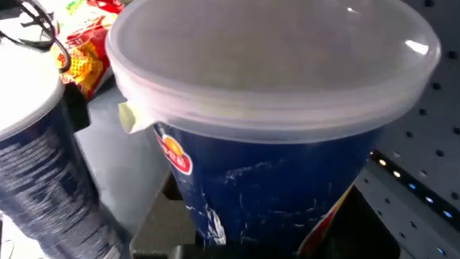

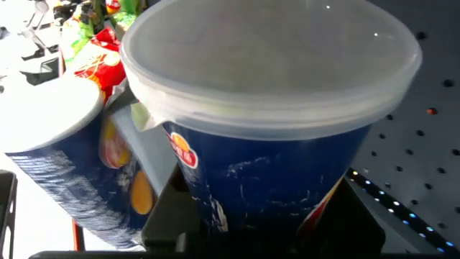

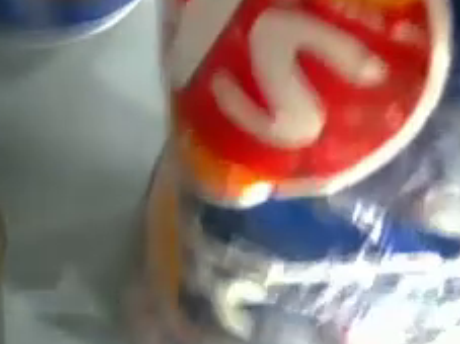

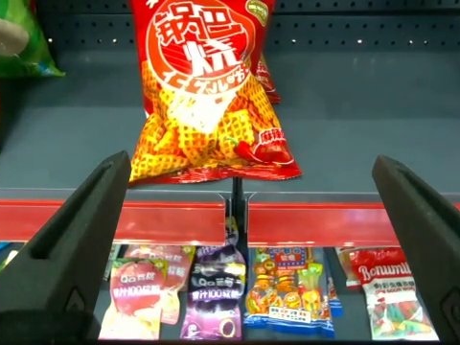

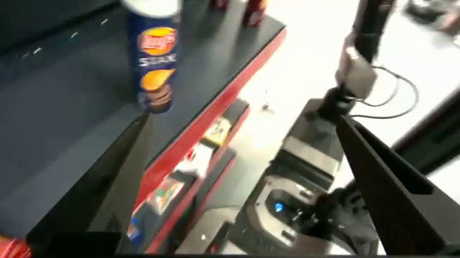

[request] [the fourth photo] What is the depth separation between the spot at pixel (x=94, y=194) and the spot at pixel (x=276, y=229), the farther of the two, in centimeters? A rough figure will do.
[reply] 12
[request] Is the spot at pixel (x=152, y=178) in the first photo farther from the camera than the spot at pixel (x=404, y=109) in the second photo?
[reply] yes
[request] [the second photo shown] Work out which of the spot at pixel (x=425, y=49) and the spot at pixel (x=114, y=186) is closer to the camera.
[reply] spot at pixel (x=425, y=49)
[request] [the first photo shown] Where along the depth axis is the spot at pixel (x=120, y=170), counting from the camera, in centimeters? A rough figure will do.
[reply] 32
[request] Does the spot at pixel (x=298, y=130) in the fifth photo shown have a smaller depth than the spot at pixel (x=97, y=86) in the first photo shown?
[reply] no
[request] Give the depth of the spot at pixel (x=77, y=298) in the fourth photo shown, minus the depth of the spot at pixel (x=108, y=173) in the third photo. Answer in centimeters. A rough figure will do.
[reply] -13
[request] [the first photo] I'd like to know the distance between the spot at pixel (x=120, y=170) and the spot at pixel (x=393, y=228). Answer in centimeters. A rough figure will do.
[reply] 31
